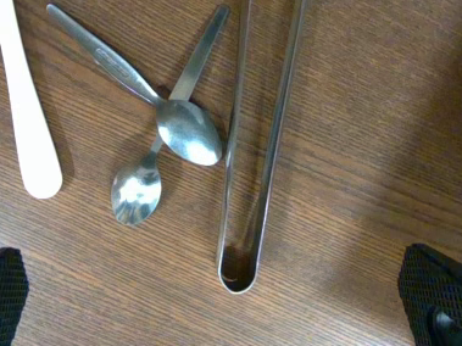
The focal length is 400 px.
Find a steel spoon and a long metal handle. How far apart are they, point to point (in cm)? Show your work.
Steel spoon: at (185, 127), depth: about 22.1 cm
Long metal handle: at (118, 67), depth: about 23.0 cm
Gap across the image: about 5.3 cm
Depth gap = 23.0 - 22.1 = 0.9 cm
Total distance = sqrt(gap across the image^2 + depth gap^2) = sqrt(5.3^2 + 0.9^2) = 5.4 cm
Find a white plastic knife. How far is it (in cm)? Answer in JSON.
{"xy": [39, 165], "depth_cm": 22.4}
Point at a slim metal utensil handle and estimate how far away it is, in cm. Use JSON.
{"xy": [237, 284], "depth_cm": 23.0}
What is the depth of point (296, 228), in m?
0.23
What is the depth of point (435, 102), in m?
0.24
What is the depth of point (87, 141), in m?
0.23
